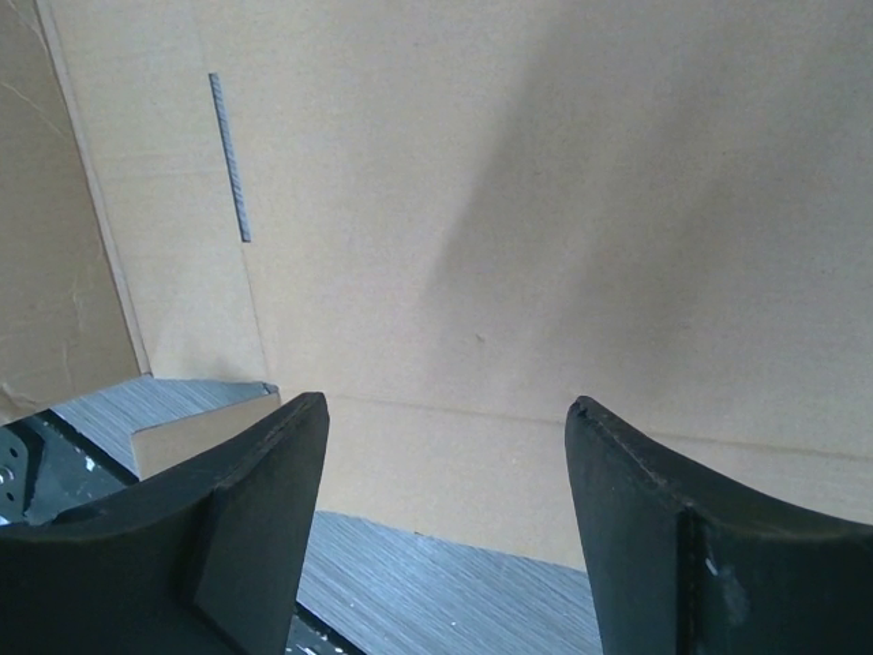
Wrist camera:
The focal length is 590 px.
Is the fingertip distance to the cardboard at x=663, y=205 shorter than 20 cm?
Yep
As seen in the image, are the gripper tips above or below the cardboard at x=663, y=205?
Below
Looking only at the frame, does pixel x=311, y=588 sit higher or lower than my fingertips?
Lower
